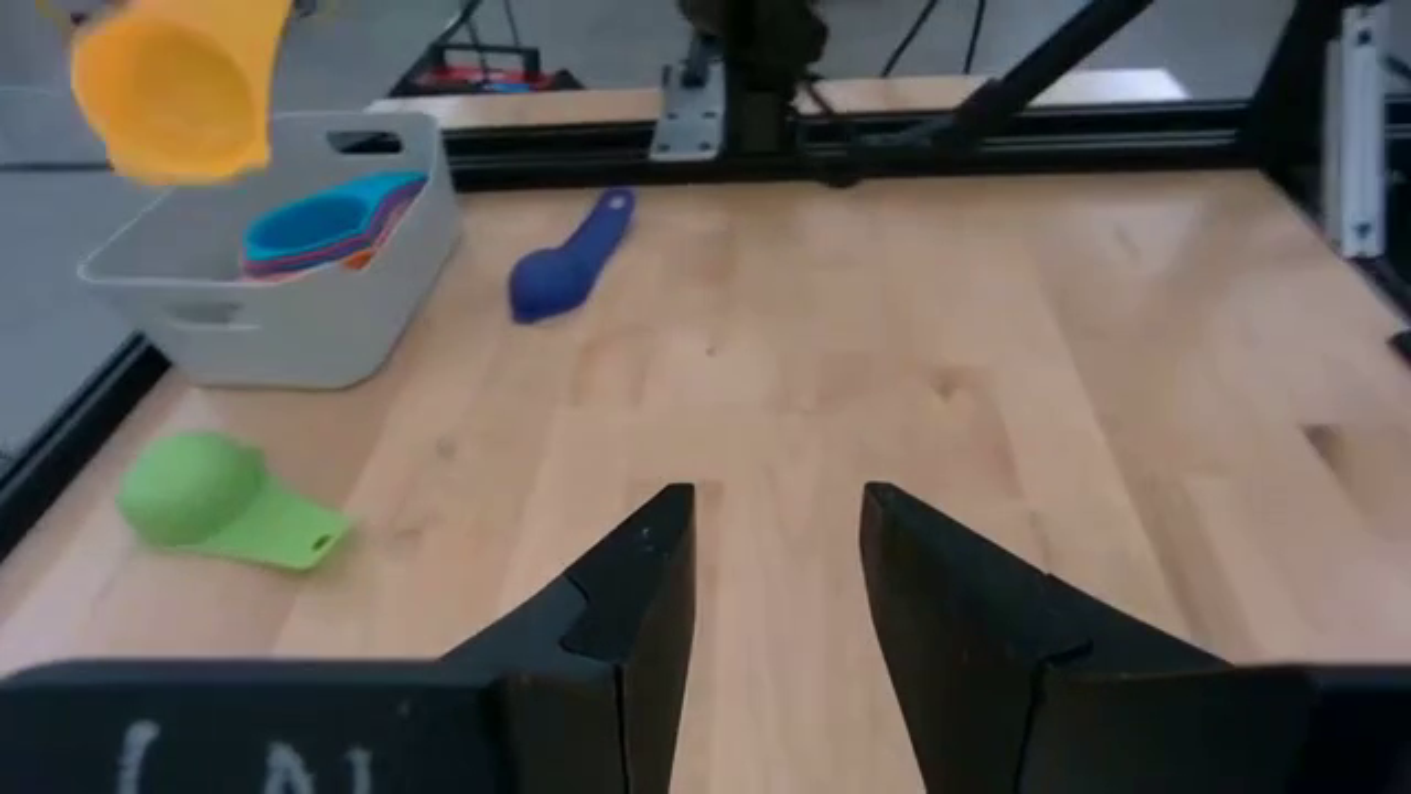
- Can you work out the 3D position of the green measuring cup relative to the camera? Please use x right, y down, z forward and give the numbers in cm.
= (-24.1, 4.5, 33.6)
